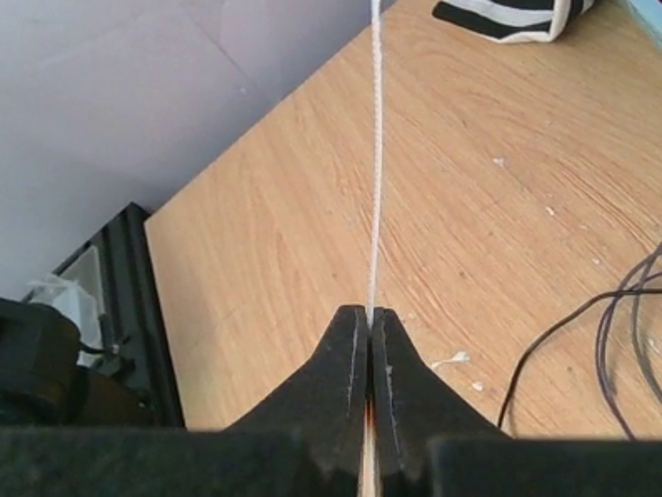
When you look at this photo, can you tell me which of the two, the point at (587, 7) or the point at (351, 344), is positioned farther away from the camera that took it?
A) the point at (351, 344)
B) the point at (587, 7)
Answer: B)
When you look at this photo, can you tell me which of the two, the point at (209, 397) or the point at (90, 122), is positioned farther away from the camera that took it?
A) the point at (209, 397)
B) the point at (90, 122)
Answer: B)
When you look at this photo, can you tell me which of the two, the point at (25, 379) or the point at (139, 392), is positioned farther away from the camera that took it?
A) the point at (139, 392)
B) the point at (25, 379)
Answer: A)
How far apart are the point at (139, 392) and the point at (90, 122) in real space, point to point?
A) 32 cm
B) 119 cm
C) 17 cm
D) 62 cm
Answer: A)
